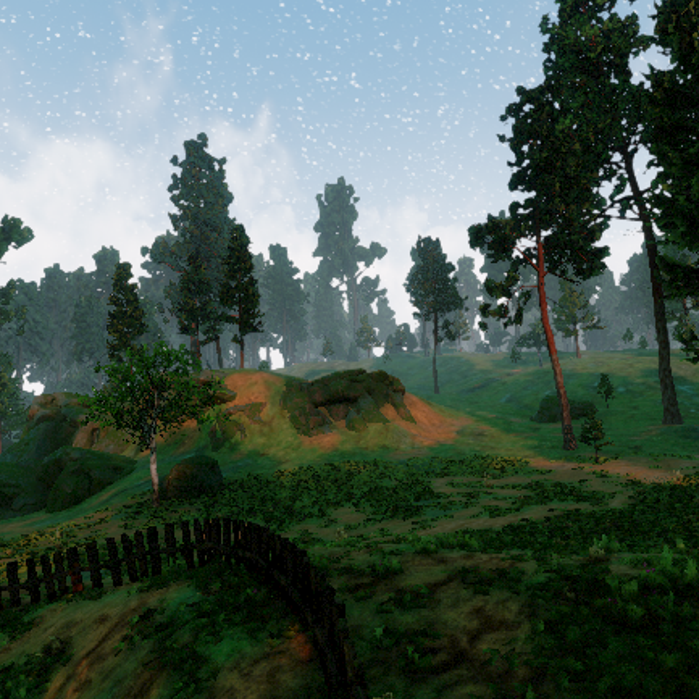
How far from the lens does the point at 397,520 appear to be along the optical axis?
988 inches

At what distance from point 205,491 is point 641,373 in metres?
54.2

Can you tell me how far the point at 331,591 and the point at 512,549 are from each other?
31.2 feet

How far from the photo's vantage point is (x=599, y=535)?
16.5 metres

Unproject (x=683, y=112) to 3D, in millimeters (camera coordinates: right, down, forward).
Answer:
(25709, -18090, 39054)

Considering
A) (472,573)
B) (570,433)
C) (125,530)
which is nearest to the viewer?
(472,573)

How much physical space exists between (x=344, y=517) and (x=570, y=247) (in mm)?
26895

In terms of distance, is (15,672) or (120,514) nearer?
(15,672)

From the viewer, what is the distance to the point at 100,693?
27.2 ft

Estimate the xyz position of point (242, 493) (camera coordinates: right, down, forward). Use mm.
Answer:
(-6859, 9472, 33718)

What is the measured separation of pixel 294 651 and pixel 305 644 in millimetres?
179

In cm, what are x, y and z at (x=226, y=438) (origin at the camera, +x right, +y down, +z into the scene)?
(-1084, 810, 4660)

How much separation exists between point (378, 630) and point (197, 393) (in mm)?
29978

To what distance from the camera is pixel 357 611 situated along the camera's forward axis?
25.9ft

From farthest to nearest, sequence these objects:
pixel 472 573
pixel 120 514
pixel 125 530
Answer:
pixel 120 514 → pixel 125 530 → pixel 472 573

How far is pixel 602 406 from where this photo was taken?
5424 cm

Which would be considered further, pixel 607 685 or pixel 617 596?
pixel 617 596

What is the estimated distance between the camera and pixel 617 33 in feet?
143

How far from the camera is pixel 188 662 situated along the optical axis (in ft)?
24.9

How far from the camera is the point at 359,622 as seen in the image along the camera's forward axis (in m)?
7.50

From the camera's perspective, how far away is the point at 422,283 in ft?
256

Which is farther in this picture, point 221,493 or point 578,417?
point 578,417

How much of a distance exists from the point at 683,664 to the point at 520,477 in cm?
2861
